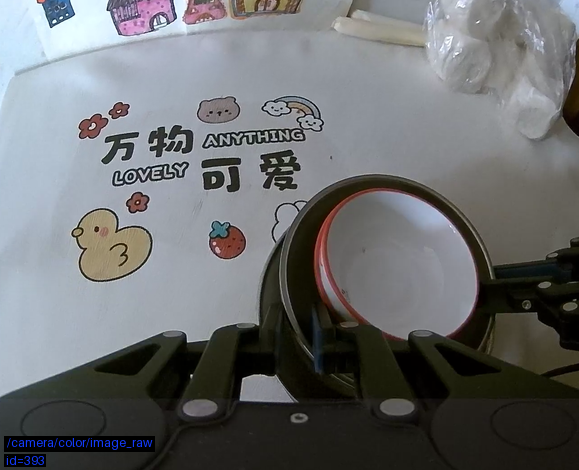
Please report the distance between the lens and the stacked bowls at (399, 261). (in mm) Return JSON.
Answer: {"value_mm": 180}
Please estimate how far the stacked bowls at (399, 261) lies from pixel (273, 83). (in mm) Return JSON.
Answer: {"value_mm": 225}
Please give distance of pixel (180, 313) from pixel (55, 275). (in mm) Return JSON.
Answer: {"value_mm": 112}
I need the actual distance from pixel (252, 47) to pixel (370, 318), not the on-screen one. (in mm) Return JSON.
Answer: {"value_mm": 313}
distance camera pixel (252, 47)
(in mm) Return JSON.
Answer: {"value_mm": 328}
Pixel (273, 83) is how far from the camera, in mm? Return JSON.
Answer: {"value_mm": 309}
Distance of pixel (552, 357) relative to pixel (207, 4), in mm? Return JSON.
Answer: {"value_mm": 513}
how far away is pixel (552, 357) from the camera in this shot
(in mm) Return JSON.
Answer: {"value_mm": 225}
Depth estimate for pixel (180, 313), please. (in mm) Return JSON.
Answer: {"value_mm": 218}
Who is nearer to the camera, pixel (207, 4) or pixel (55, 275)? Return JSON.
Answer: {"value": "pixel (55, 275)"}
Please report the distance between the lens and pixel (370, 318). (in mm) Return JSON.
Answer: {"value_mm": 163}
